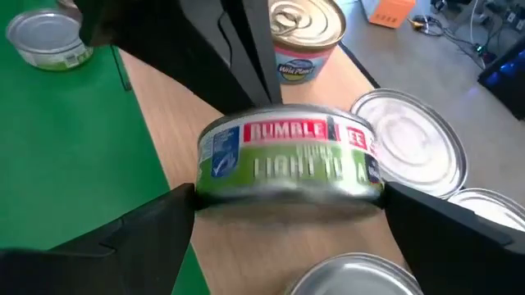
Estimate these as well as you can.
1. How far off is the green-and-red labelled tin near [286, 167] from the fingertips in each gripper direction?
left: 0.2 inches; up: 0.8 inches; back: 0.7 inches
